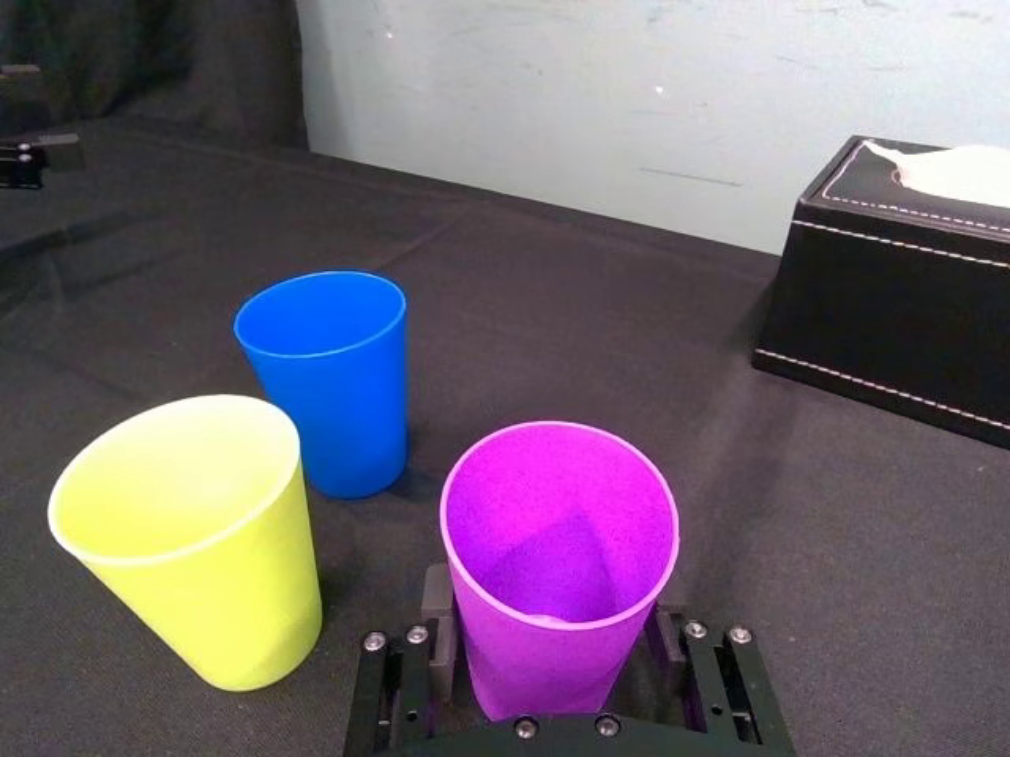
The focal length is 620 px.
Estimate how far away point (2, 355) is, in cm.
36.1
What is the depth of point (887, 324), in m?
0.289
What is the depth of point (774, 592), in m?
0.231
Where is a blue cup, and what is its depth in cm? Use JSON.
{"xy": [324, 380], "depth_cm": 22.1}
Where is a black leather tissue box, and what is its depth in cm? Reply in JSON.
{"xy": [900, 283], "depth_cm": 27.6}
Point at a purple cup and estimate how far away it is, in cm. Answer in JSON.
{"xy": [562, 536], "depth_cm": 18.3}
